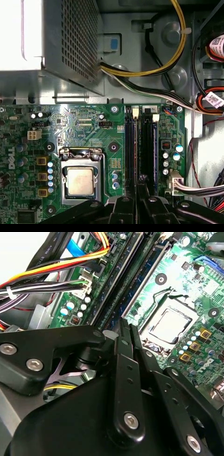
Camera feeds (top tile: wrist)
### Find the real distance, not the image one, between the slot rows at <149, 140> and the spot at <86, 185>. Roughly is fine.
About 0.09 m

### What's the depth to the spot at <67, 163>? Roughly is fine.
About 0.21 m

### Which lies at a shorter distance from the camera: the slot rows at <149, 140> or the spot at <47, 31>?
The spot at <47, 31>

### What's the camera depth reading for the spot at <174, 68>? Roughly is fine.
About 0.21 m

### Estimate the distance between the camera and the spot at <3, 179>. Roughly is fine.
About 0.22 m

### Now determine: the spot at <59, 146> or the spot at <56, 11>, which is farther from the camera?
The spot at <59, 146>

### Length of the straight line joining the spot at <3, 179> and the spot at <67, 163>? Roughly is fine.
About 0.08 m

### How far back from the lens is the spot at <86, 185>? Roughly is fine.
About 0.21 m

